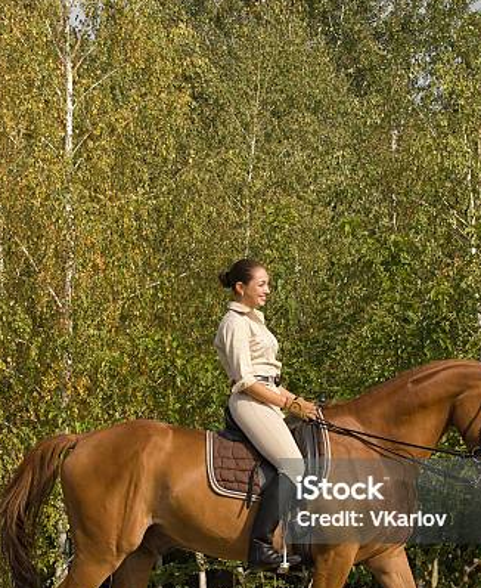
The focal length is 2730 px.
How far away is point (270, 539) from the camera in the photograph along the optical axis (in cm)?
1777

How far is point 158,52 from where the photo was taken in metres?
39.2

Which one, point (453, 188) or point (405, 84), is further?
point (405, 84)

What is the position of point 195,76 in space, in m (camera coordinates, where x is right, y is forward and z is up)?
(-1.14, 69.40, 5.51)

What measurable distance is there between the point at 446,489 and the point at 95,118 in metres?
8.14

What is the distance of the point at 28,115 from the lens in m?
35.9

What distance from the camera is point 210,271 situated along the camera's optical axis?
43.1 m

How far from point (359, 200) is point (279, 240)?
8.57 metres

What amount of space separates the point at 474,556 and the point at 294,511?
635 inches

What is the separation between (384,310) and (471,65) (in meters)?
4.21

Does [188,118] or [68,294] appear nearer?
[68,294]

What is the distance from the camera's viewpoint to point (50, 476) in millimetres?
18827

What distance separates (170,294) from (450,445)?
6.23 m

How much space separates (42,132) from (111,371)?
3.33 m

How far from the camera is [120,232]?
35.4 metres

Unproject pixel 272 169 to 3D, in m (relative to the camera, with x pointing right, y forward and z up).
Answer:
(0.66, 56.59, 2.58)

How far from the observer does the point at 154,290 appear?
37.3 meters

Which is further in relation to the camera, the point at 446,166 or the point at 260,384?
the point at 446,166

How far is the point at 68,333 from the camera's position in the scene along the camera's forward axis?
3406 cm

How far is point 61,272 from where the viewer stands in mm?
34925

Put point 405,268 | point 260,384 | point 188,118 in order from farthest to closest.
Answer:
point 188,118
point 405,268
point 260,384

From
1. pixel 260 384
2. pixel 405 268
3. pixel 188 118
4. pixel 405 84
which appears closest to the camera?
pixel 260 384

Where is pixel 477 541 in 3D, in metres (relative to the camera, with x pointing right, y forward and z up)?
(2.86, 32.88, -2.98)
